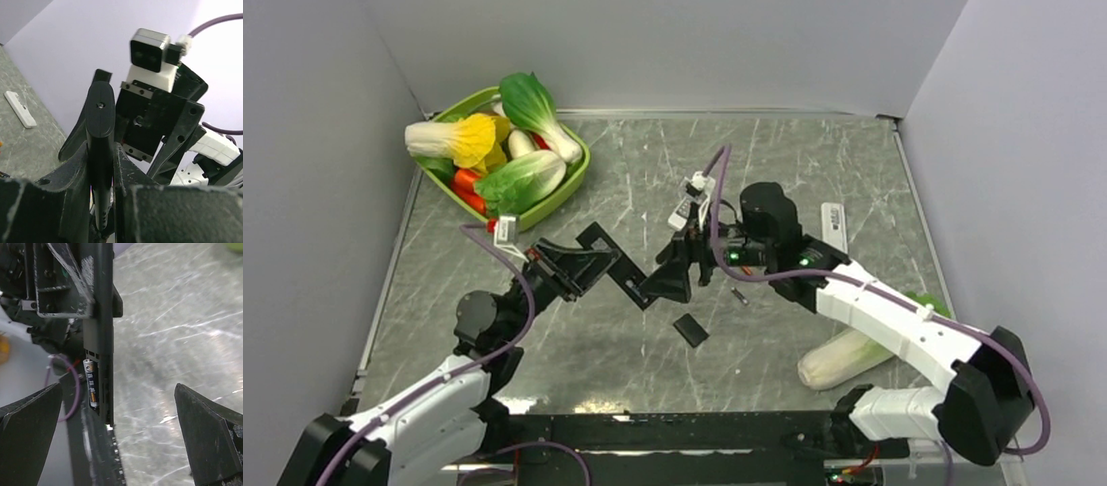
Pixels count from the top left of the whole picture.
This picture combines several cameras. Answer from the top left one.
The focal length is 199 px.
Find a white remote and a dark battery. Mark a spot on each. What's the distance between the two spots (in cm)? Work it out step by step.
White remote: pixel (20, 109), depth ≈ 59.2 cm
Dark battery: pixel (1, 173), depth ≈ 39.8 cm
Gap across the image ≈ 15.3 cm
Depth gap = 59.2 - 39.8 = 19.4 cm
Total distance = √(gap across the image² + depth gap²) = √(15.3² + 19.4²) = 24.7 cm
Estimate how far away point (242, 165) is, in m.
0.48
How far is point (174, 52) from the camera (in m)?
0.22
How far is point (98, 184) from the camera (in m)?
0.12
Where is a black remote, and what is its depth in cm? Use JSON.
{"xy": [101, 118], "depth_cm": 9.5}
